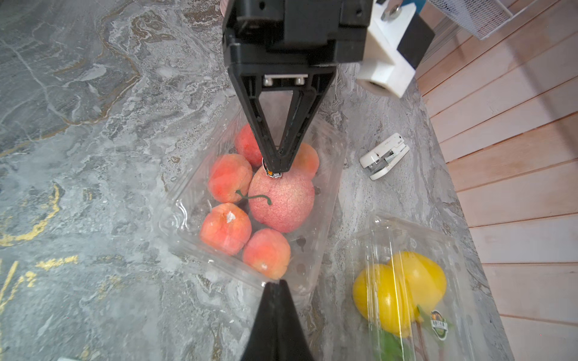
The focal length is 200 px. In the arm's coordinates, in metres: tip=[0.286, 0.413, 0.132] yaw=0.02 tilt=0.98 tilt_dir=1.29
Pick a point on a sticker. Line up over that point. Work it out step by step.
Sticker: pixel (438, 321)
Where the gripper would land: (227, 288)
Gap right in the image ≈ 0.185 m
Gap up in the image ≈ -0.024 m
Image right, in the arm's axes = (cos(yaw), sin(yaw)) = (cos(0.02), sin(0.02)) = (1.000, 0.020)
Image up, in the arm's axes = (-sin(yaw), cos(yaw)) = (-0.020, 1.000)
Move = gap right × image right + gap up × image up = 0.185 × (1.000, 0.020) + (-0.024) × (-0.020, 1.000) = (0.185, -0.020) m
Goal = tip + move = (0.286, 0.413) + (0.185, -0.020) = (0.471, 0.393) m
Distance to move = √(0.185² + (-0.020)²) = 0.186 m
Already lined up (within 0.02 m)? 0.186 ≥ 0.02, so no
